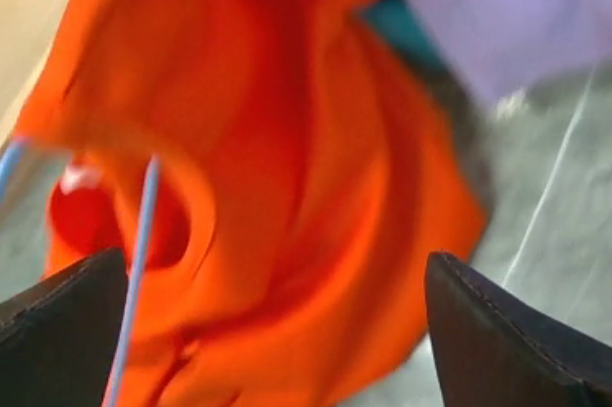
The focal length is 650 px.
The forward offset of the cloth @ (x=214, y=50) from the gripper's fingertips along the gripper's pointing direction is 10.1cm.
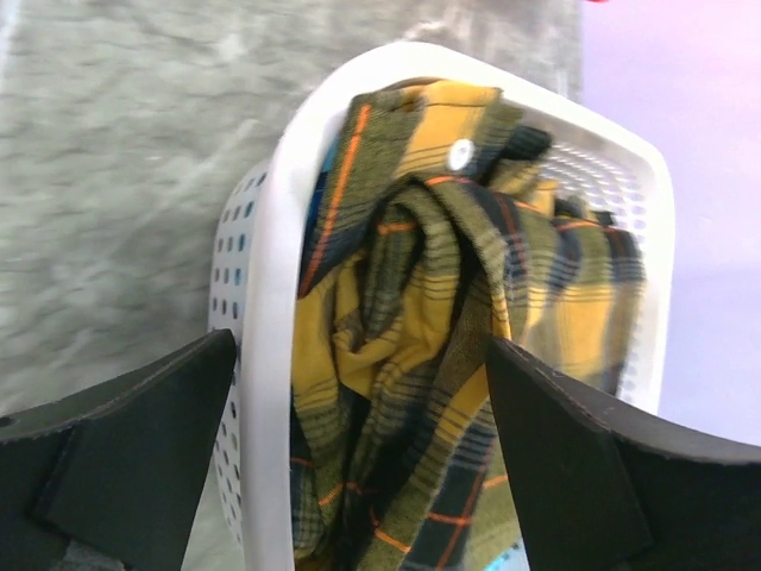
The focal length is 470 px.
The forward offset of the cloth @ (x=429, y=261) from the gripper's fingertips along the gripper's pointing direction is 1.8cm.
